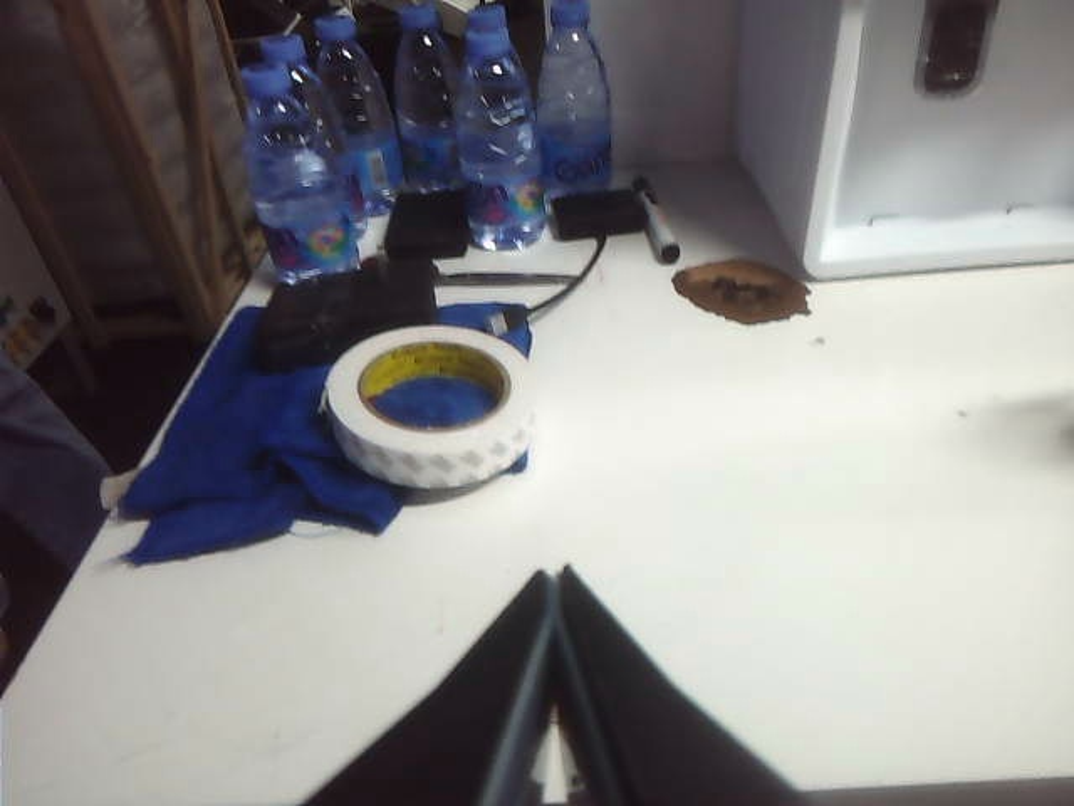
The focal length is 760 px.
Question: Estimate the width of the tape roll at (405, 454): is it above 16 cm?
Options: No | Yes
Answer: No

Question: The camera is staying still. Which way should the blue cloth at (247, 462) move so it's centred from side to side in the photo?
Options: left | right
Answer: right

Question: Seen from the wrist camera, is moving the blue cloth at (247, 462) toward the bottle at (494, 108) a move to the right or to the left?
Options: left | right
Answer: right

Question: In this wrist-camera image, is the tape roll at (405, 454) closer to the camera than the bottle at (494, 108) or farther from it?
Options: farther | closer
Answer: closer

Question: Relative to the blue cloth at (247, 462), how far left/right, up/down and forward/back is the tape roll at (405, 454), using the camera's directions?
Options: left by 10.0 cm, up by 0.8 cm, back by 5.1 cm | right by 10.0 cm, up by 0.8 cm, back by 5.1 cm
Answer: right by 10.0 cm, up by 0.8 cm, back by 5.1 cm

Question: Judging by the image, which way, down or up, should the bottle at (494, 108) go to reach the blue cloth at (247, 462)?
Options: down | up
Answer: down

